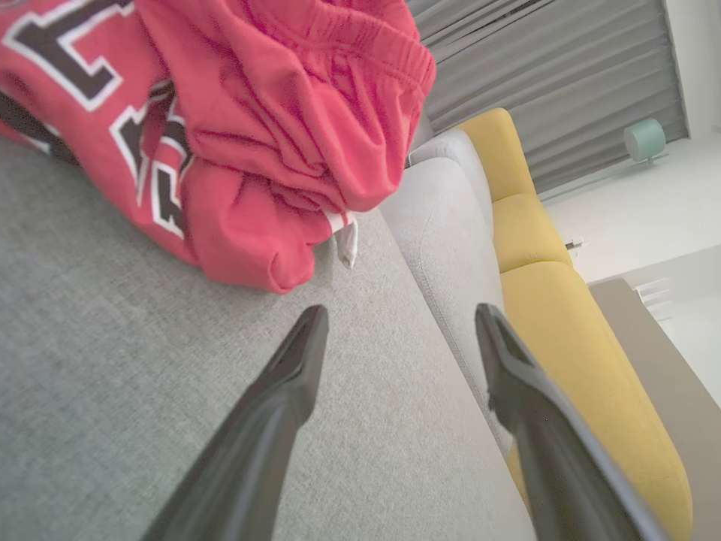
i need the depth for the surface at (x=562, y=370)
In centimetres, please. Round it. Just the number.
100
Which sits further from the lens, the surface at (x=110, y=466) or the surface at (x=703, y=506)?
surface at (x=703, y=506)
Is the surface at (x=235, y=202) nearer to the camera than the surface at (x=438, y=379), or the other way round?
surface at (x=235, y=202)
